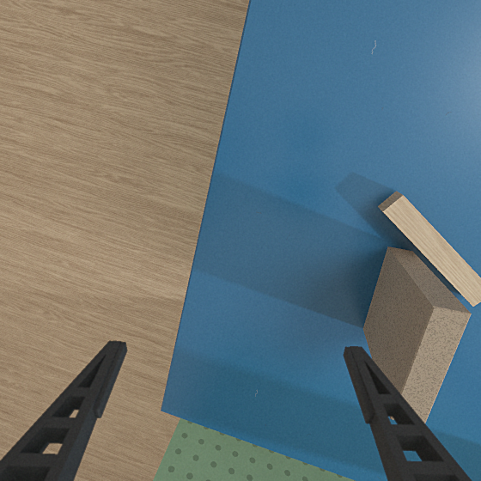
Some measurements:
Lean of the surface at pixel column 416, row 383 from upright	90°
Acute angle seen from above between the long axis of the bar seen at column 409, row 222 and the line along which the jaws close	42°
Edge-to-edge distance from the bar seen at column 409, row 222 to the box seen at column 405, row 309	0.004 m
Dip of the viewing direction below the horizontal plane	70°
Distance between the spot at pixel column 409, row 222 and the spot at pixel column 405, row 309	0.075 m
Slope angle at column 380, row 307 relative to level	90°
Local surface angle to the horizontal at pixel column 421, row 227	0°
